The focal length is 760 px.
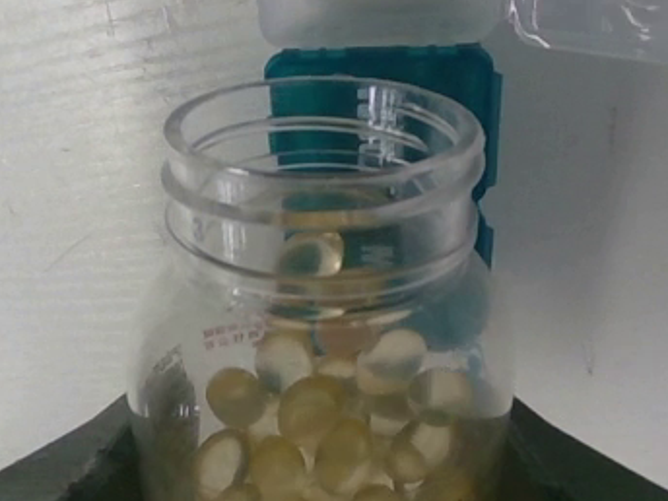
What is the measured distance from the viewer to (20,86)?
6.15 inches

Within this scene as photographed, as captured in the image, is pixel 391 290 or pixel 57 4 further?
pixel 57 4

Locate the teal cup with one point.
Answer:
(375,66)

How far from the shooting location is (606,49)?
0.473ft

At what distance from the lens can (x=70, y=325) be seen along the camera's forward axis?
184mm

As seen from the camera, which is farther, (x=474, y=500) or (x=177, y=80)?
(x=177, y=80)

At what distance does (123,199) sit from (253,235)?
0.288ft

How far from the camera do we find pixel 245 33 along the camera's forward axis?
14.8 cm

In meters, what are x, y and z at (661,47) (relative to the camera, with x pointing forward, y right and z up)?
(0.143, 0.061, 0.038)

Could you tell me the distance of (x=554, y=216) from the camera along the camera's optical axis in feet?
0.530

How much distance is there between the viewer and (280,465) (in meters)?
0.086

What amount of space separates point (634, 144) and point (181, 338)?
10.5 cm

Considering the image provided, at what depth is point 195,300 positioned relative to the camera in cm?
9.1

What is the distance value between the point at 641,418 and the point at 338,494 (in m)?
0.126

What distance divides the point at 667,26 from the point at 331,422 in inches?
4.07

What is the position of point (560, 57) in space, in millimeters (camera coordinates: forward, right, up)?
(146, 43, 37)

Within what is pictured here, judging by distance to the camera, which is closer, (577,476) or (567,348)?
(577,476)

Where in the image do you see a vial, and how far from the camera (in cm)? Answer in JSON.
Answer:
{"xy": [327, 397], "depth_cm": 8.7}

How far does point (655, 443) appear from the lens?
0.189m
